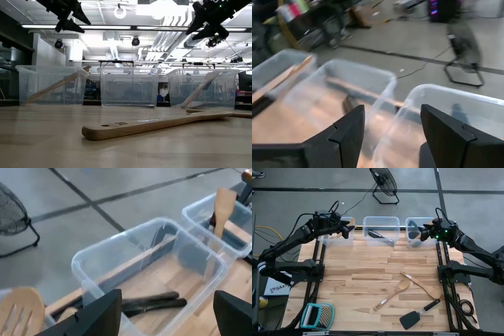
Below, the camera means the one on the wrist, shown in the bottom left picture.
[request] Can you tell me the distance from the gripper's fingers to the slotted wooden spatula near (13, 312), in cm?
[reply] Distance is 21.2cm.
